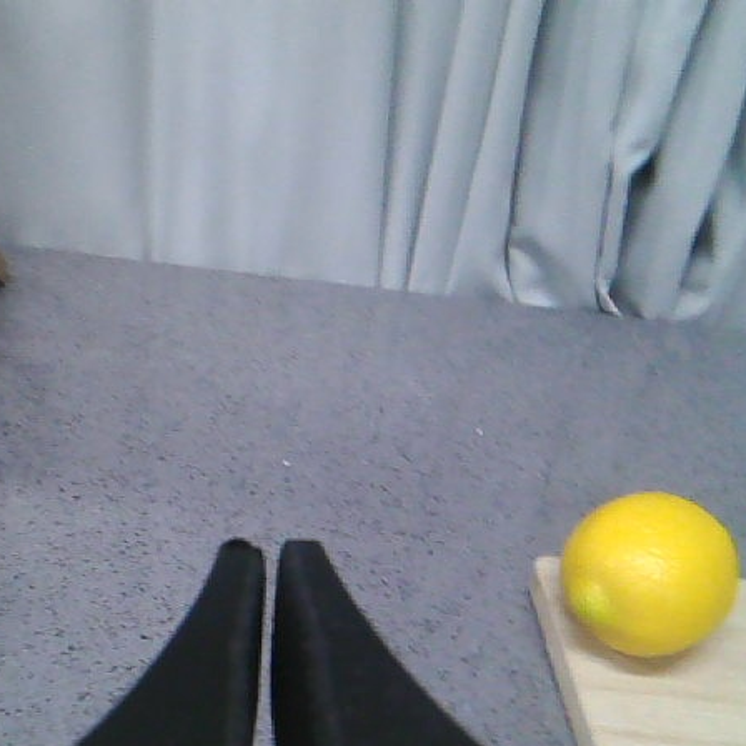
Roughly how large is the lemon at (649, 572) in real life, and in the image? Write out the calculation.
True size ≈ 7.4 cm
Edge pixels: (592, 630), (709, 513)
Apparent size = √((709 − 592)² + (630 − 513)²) = 165 px
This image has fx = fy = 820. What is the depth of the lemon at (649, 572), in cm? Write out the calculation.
Depth = focal length × true size ÷ apparent size = 820 × 7.4 ÷ 165 = 36.8 cm
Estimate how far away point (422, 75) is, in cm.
62.2
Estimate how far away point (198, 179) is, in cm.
66.9
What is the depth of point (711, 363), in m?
0.649
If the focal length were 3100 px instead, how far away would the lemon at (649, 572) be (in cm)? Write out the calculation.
Depth = focal length × true size ÷ apparent size = 3100 × 7.4 ÷ 165 = 139.0 cm
